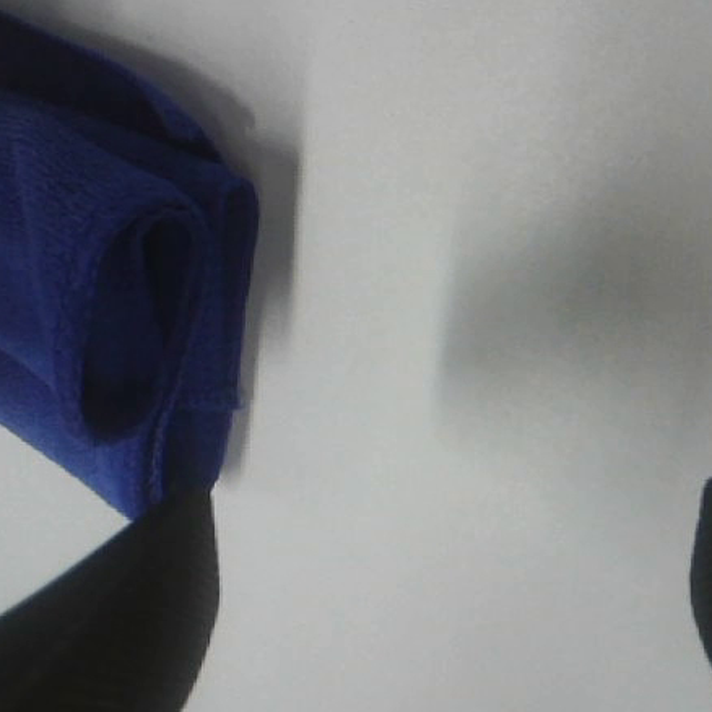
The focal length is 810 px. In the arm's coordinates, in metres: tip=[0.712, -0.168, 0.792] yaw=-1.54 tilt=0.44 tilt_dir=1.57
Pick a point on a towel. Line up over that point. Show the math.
Towel: pixel (93, 226)
Spot straight below the gripper: (537, 429)
Offset right in the image ≈ -0.063 m
Offset up in the image ≈ 0.041 m
Image right, in the arm's axes = (cos(yaw), sin(yaw)) = (cos(-1.54), sin(-1.54)) = (0.031, -1.000)
Image up, in the arm's axes = (-sin(yaw), cos(yaw)) = (1.000, 0.031)
Move = offset right · image right + offset up · image up = -0.063 · (0.031, -1.000) + 0.041 · (1.000, 0.031) = (0.039, 0.064) m
Goal = tip + move = (0.712, -0.168) + (0.039, 0.064) = (0.751, -0.104) m
Distance to move = √(0.039² + 0.064²) = 0.075 m
Lined up before moving (within 0.02 m)? 0.075 ≥ 0.02, so no
